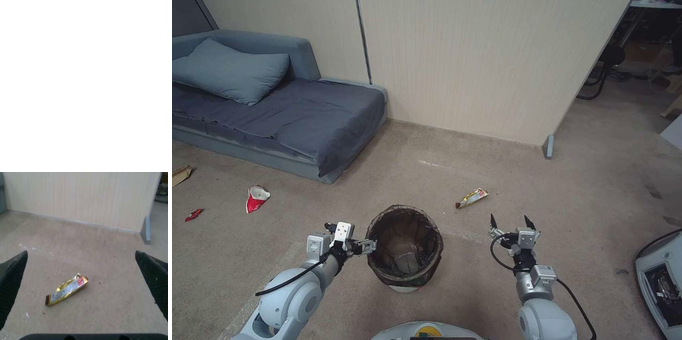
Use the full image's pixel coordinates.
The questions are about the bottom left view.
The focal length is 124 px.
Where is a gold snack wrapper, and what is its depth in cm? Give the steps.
Pixel: (67, 290)
Endpoints: (45, 303), (86, 276)
Apparent size = √((86 - 45)² + (303 - 276)²) = 49 px
Real size ≈ 19.2 cm
Depth = focal length · real size / apparent size = 124 · 19.2 / 49 = 48.6 cm
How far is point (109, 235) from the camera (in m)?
0.936
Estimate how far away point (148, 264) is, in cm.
10.2
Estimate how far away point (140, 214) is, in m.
0.935
